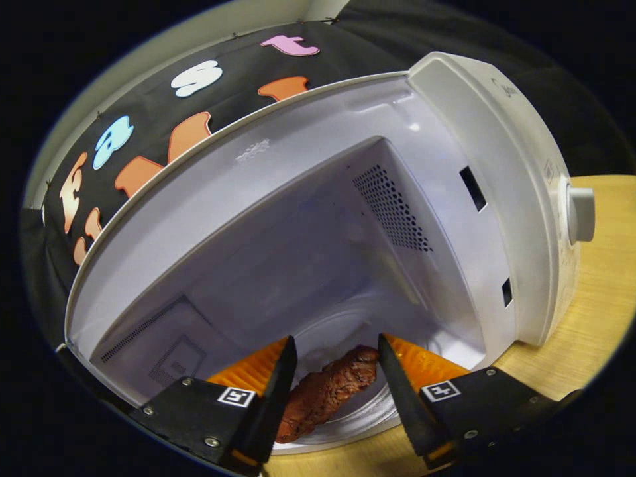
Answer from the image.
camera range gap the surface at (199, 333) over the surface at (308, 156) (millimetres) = 190
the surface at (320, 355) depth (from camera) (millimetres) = 228
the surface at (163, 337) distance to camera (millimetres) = 194
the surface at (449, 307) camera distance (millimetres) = 113
